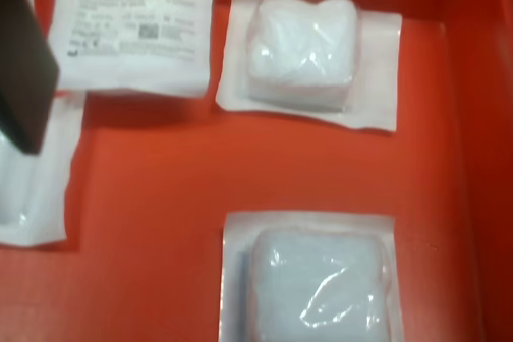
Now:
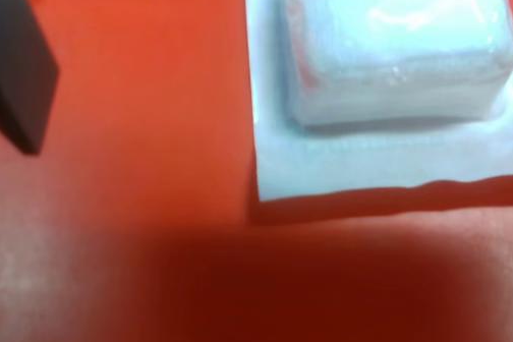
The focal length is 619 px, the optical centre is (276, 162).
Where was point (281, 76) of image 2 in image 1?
[240, 327]
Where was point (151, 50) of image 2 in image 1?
[153, 296]
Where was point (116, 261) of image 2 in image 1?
out of view
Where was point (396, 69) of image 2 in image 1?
out of view
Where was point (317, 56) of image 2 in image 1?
[260, 337]
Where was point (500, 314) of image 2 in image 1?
out of view
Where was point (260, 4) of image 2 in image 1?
[231, 268]
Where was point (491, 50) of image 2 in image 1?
out of view
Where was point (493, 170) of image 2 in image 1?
out of view
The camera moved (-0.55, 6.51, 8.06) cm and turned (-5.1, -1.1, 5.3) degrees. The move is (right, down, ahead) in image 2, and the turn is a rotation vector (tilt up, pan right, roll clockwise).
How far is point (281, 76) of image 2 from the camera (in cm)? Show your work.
Same point in image 1: (240, 327)
Lens distortion: small
Corrected for the turn = (240, 327) rotated by (5.1, 1.1, -5.3) degrees = (265, 271)
Shift in y = 271 − 76 = 195 px
Pixels from centre = 271 − 162 = 109 px
Depth = (focal length × move down − pixels from centre × move ahead) / shift = (619 × 6.51 − 109 × 8.06) / 195 = (4029.69 − 878.54) / 195 = 3151.15 / 195 = 16.2 cm
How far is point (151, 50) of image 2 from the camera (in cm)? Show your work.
Same point in image 1: (153, 296)
Lens distortion: small
Corrected for the turn = (153, 296) rotated by (5.1, 1.1, -5.3) degrees = (177, 249)
Shift in y = 249 − 50 = 199 px
Pixels from centre = 249 − 162 = 87 px
Depth = (focal length × move down − pixels from centre × move ahead) / shift = (619 × 6.51 − 87 × 8.06) / 199 = (4029.69 − 701.22) / 199 = 3328.47 / 199 = 16.7 cm
